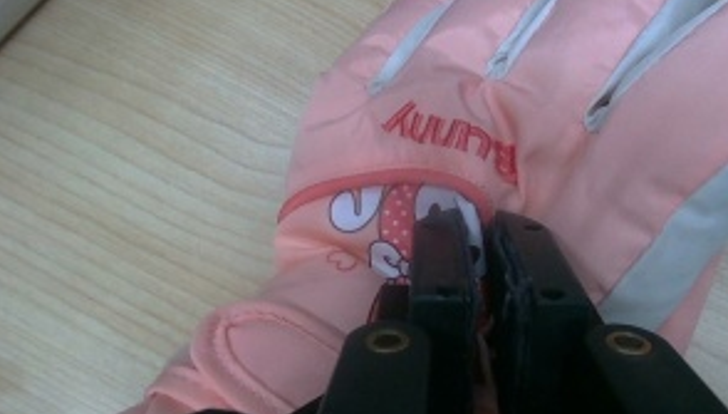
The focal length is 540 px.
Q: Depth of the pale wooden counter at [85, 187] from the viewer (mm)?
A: 188 millimeters
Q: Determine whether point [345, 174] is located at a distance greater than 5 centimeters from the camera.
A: Yes
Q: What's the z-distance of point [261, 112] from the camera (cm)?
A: 19.2 centimeters
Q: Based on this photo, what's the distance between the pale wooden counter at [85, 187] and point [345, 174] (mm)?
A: 122 millimeters
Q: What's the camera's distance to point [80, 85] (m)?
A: 0.206 meters
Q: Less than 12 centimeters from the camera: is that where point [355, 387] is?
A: Yes
